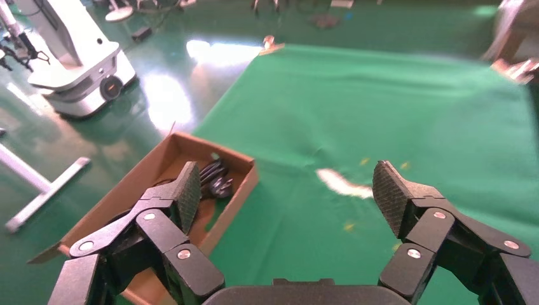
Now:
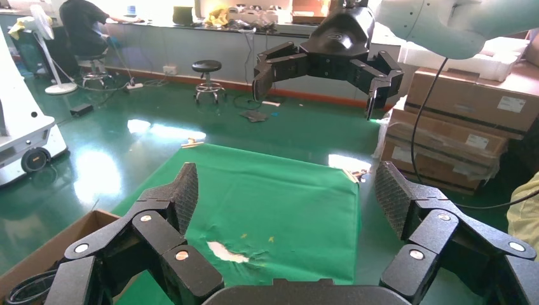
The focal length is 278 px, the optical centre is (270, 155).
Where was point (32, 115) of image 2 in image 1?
[98, 42]
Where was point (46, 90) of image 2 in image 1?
[106, 18]
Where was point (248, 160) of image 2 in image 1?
[349, 62]
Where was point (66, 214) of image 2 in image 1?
[147, 139]
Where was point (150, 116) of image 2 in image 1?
[208, 34]
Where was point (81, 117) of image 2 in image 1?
[142, 42]
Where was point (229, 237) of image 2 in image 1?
[345, 164]
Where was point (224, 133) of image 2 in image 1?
[290, 44]
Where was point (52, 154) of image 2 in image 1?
[124, 82]
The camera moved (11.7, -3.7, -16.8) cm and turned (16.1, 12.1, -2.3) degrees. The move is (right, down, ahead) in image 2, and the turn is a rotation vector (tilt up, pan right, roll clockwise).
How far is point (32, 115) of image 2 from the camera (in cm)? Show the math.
Match in image 1: (98, 42)
Lens distortion: small
Corrected for the turn = (98, 42) rotated by (-16.1, -12.1, 2.3) degrees = (26, 107)
Shift in y = 107 - 115 = -8 px, too small to triangulate
Estimated depth ≈ 198.4 cm
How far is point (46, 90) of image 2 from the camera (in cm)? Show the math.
Match in image 1: (106, 18)
Lens distortion: small
Corrected for the turn = (106, 18) rotated by (-16.1, -12.1, 2.3) degrees = (42, 85)
Shift in y = 85 - 90 = -5 px, too small to triangulate
Estimated depth ≈ 329.4 cm
